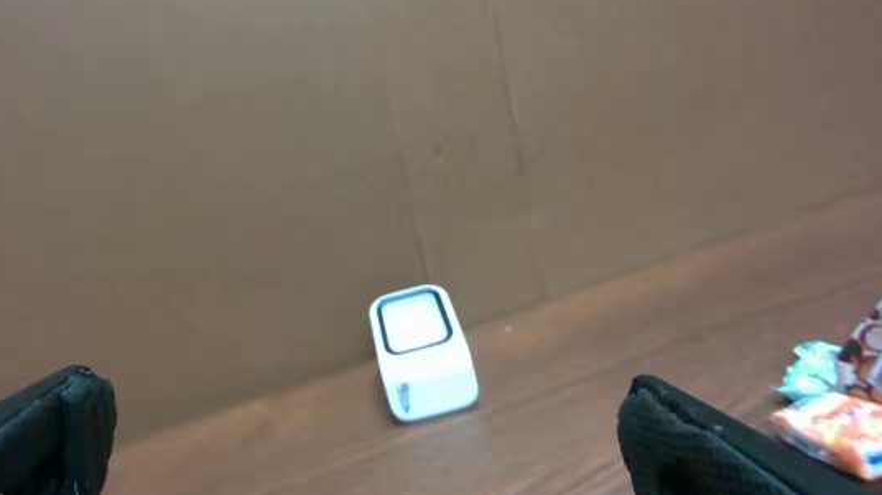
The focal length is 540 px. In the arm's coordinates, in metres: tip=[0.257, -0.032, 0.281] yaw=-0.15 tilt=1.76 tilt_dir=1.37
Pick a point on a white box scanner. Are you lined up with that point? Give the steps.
White box scanner: at (428, 372)
Going straight down, the gripper lands: below the image
Error right in the image ≈ 0.008 m
Error up in the image ≈ 0.378 m
Image right, in the arm's axes = (cos(yaw), sin(yaw)) = (cos(-0.15), sin(-0.15)) = (0.989, -0.149)
Image up, in the arm's axes = (-sin(yaw), cos(yaw)) = (0.149, 0.989)
Move = error right × image right + error up × image up = 0.008 × (0.989, -0.149) + 0.378 × (0.149, 0.989) = (0.064, 0.373) m
Goal = tip + move = (0.257, -0.032) + (0.064, 0.373) = (0.321, 0.341) m
Length of the move = √(0.064² + 0.373²) = 0.378 m
Lined up (within 0.02 m)? 0.378 ≥ 0.02, so no
